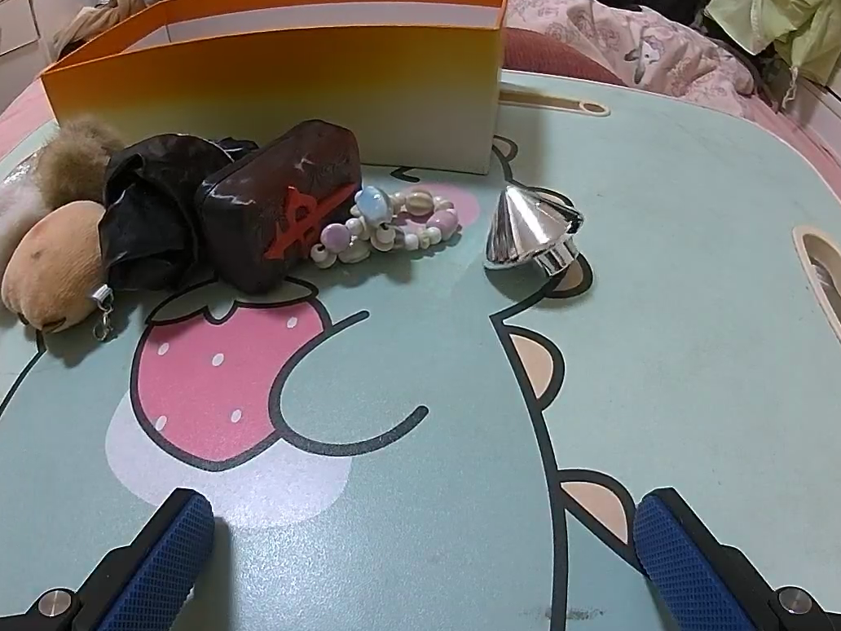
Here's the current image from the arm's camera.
Query: After rotating the photo 90 degrees counterclockwise, is the tan plush ball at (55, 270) lower or higher than the silver cone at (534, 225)?
Result: lower
Query: If the tan plush ball were dragged vertically to the bottom of the photo, would the bottom-right quarter contain it?
Result: no
